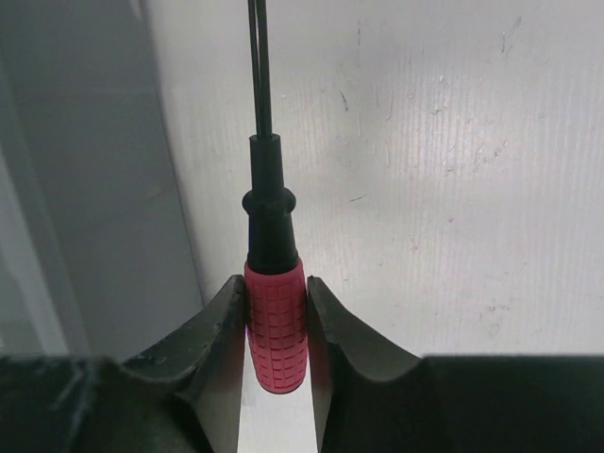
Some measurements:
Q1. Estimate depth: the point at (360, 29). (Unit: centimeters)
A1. 26.2cm or so.

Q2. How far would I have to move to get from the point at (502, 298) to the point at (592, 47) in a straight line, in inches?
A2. Estimated: 6.8in.

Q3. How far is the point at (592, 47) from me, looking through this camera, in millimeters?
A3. The camera is 248mm from the point at (592, 47).

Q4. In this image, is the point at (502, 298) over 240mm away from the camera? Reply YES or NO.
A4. YES.

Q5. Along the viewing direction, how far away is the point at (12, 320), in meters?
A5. About 0.391m.

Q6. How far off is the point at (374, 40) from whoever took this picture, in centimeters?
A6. It's about 26.3cm away.

